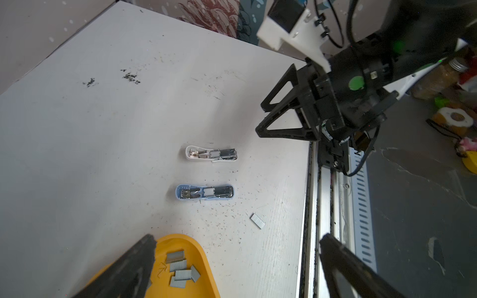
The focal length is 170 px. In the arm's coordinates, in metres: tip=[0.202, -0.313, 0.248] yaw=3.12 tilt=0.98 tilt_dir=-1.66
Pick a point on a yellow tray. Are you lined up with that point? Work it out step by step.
Yellow tray: pixel (176, 242)
Spot straight below the gripper: (223, 245)
Offset right in the image ≈ -0.074 m
Offset up in the image ≈ 0.003 m
Image right, in the arm's axes = (cos(yaw), sin(yaw)) = (cos(3.12), sin(3.12)) = (-1.000, 0.022)
Image up, in the arm's axes = (-sin(yaw), cos(yaw)) = (-0.022, -1.000)
Move = offset right × image right + offset up × image up = -0.074 × (-1.000, 0.022) + 0.003 × (-0.022, -1.000) = (0.074, -0.005) m
New position = tip + move = (0.202, -0.313) + (0.074, -0.005) = (0.276, -0.318) m
Distance to move = √(0.074² + (-0.005)²) = 0.074 m
Lined up (within 0.02 m)? 0.074 ≥ 0.02, so no
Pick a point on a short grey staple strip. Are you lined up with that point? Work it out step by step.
Short grey staple strip: pixel (179, 265)
Spot straight below the gripper: (223, 245)
Offset right in the image ≈ -0.070 m
Offset up in the image ≈ -0.027 m
Image right, in the arm's axes = (cos(yaw), sin(yaw)) = (cos(3.12), sin(3.12)) = (-1.000, 0.022)
Image up, in the arm's axes = (-sin(yaw), cos(yaw)) = (-0.022, -1.000)
Move = offset right × image right + offset up × image up = -0.070 × (-1.000, 0.022) + (-0.027) × (-0.022, -1.000) = (0.071, 0.025) m
New position = tip + move = (0.202, -0.313) + (0.071, 0.025) = (0.273, -0.288) m
Distance to move = √(0.071² + 0.025²) = 0.075 m
Lined up (within 0.02 m)? 0.075 ≥ 0.02, so no
